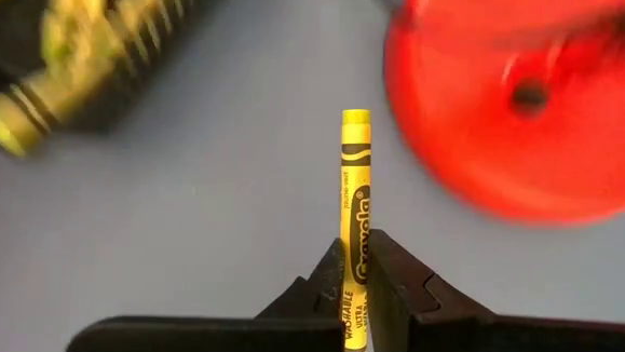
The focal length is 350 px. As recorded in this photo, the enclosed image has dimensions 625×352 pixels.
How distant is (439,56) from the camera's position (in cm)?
14.3

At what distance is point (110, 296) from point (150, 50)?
4.05 inches

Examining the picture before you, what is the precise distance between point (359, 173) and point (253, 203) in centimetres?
7.1

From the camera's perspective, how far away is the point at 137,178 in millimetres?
148

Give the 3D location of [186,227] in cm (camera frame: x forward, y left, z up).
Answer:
(14.9, 5.4, -2.2)

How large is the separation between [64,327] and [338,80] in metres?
0.158

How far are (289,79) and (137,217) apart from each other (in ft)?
0.295

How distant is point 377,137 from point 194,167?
83mm

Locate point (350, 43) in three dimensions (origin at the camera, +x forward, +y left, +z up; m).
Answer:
(0.165, -0.018, 0.062)

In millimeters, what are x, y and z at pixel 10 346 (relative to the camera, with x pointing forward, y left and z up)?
(137, 123, -69)

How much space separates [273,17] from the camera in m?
0.162

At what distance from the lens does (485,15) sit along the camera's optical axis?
0.481 feet

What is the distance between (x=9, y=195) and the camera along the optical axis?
0.142m

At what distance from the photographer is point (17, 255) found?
140 millimetres

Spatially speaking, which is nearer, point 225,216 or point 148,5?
point 148,5

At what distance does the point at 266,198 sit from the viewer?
15.4 cm

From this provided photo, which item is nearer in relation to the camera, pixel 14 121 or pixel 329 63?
pixel 14 121

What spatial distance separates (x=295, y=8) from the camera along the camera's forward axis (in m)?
0.164

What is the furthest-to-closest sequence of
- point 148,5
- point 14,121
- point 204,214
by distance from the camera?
point 204,214
point 148,5
point 14,121

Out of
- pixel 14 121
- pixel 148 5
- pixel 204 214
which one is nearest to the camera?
pixel 14 121

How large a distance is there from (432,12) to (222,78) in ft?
0.304

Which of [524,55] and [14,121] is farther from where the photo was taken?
[524,55]

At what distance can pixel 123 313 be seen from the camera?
0.142m
